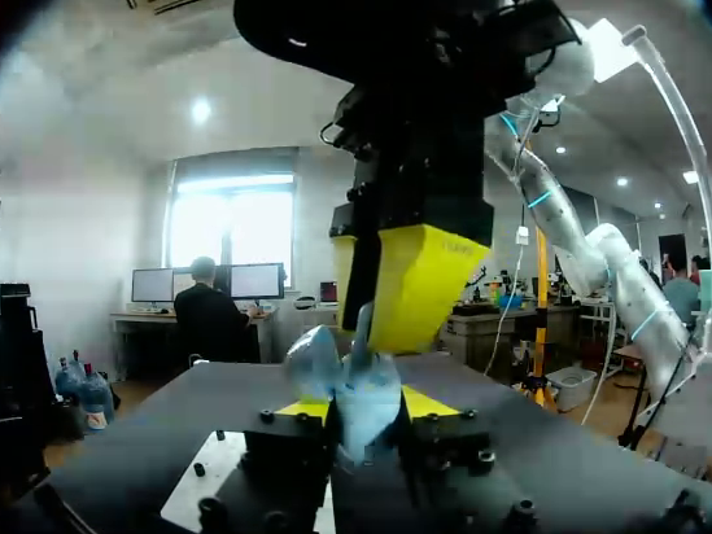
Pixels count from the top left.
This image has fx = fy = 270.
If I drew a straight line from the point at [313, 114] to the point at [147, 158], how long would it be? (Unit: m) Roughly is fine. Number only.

2.2

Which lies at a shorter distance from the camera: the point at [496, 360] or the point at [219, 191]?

point at [496, 360]

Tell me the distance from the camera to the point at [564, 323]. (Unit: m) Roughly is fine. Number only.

1.6

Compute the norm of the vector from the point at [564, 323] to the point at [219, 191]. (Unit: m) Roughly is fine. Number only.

3.6

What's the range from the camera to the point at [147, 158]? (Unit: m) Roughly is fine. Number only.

2.4

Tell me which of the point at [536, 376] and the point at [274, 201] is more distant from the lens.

point at [274, 201]

